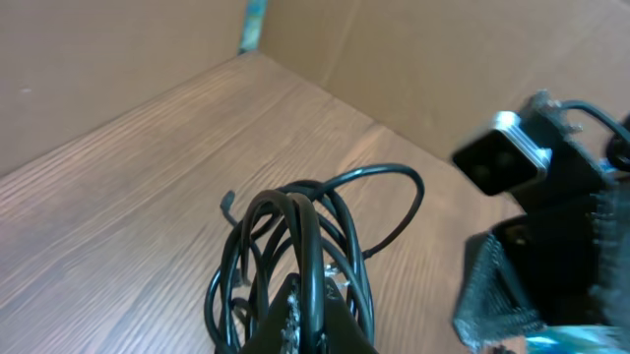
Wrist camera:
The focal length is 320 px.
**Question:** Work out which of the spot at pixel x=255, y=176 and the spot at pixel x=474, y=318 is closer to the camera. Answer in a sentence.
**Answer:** For the spot at pixel x=255, y=176 versus the spot at pixel x=474, y=318, closer to the camera is the spot at pixel x=474, y=318.

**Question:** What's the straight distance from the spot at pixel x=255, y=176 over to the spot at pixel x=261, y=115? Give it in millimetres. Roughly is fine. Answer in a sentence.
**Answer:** As the crow flies, the spot at pixel x=255, y=176 to the spot at pixel x=261, y=115 is 174 millimetres.

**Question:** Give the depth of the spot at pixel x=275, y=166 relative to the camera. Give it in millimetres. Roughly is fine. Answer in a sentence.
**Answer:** The camera is separated from the spot at pixel x=275, y=166 by 607 millimetres.

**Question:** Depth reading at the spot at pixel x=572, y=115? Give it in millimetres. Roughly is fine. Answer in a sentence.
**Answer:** Along the camera's viewing axis, the spot at pixel x=572, y=115 is 626 millimetres out.

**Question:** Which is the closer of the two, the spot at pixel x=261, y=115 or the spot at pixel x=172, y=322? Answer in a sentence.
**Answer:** From the camera's viewpoint, the closer of the spot at pixel x=261, y=115 and the spot at pixel x=172, y=322 is the spot at pixel x=172, y=322.

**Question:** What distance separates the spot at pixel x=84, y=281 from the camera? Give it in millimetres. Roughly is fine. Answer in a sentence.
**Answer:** In camera coordinates, the spot at pixel x=84, y=281 has a depth of 384 millimetres.

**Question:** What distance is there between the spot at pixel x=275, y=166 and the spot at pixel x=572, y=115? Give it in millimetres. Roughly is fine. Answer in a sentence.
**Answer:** Between the spot at pixel x=275, y=166 and the spot at pixel x=572, y=115, the distance is 594 millimetres.

